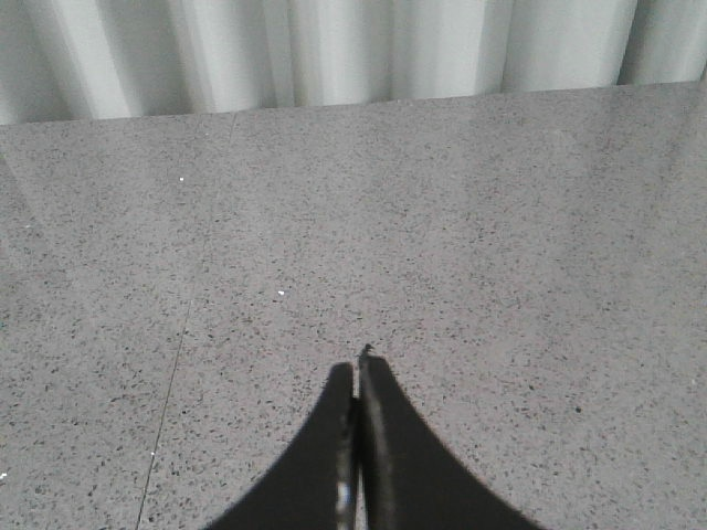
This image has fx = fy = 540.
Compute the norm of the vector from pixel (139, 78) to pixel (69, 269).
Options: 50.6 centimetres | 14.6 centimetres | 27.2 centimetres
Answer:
27.2 centimetres
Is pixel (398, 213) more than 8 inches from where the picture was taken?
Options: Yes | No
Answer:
Yes
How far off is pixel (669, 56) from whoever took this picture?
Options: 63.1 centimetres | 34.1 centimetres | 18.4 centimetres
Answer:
63.1 centimetres
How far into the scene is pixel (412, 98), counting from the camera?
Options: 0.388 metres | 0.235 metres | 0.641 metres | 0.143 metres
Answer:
0.641 metres
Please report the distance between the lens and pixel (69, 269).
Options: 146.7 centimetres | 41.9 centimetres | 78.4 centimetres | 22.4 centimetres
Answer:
41.9 centimetres
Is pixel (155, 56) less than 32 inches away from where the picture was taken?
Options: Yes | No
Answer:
Yes
